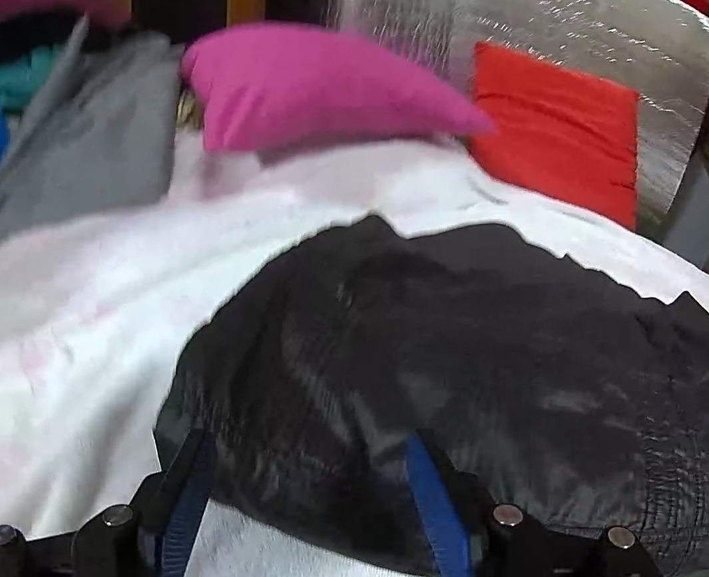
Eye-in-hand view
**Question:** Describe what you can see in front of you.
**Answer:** A dark, wrinkled piece of clothing is spread out on a white, pink-tinged cover, with my two blue-lined gripper fingers just over its near edge. Behind it are a pink cushion and a red cushion, with a shiny silver surface at the back. Grey, black and teal fabrics are piled at the left.

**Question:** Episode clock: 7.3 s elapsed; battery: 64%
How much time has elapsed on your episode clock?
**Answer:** 7.3 s

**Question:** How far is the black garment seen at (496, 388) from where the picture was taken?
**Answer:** ~0.198 meters.

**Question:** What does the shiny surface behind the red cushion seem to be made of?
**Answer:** Metallic foil or foil-like sheeting

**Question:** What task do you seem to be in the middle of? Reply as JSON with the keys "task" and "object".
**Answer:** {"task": "handling or folding cloth", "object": "dark garment"}

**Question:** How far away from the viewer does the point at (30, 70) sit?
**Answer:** ~0.413 meters.

